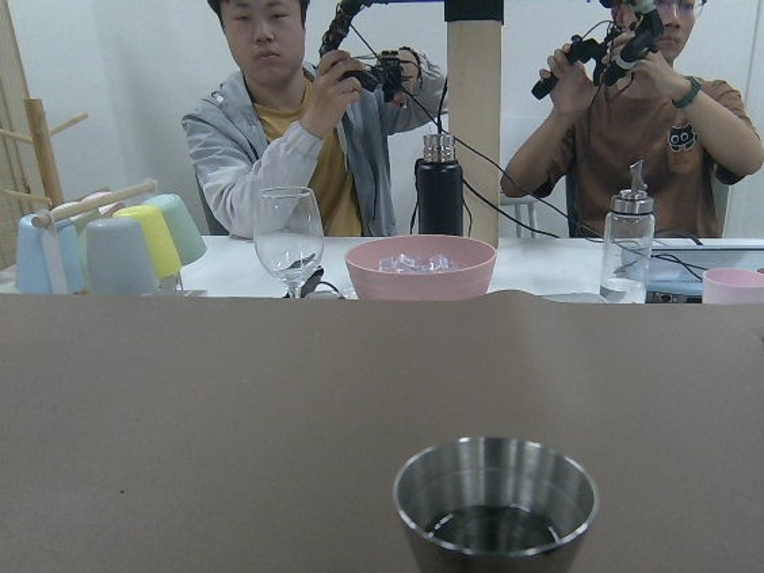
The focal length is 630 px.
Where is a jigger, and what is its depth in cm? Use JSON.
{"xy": [497, 511], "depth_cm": 16.7}
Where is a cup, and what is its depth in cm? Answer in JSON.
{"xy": [118, 258], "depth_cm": 70.8}
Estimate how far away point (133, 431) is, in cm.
39.3
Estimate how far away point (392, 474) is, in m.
0.35
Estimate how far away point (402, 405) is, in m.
0.42
